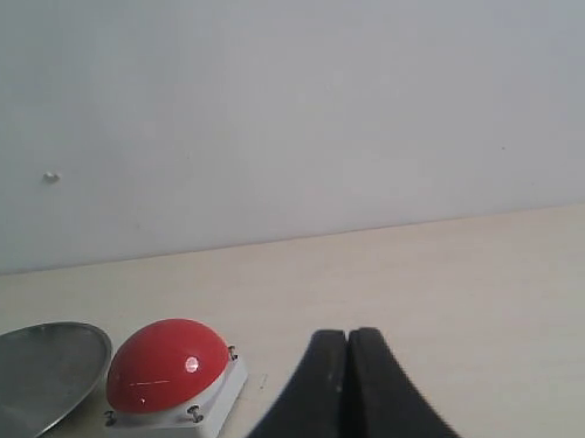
Measure the gap from the fingertips to the red button at pixel x=172, y=359. Measure in centimetres. Tell me briefly. -> Estimated at 32.6 cm.
